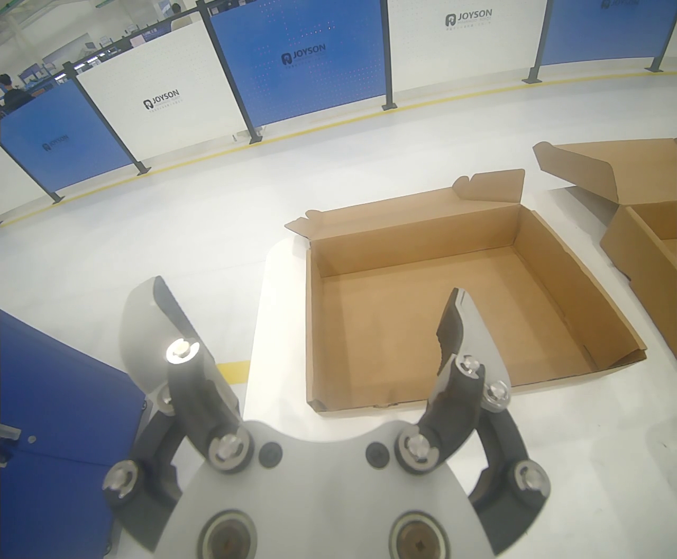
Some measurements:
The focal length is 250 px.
How far is the point at (302, 172) away from the point at (240, 4) (cm)? Round it.
=> 157 cm
What's the z-distance of the point at (302, 172) from the camera (cm)? Round it.
=> 223 cm
Which is the far one, the point at (257, 293) or the point at (459, 171)?
=> the point at (459, 171)
Estimate depth: the point at (263, 6). (in cm) Round it.
=> 200 cm
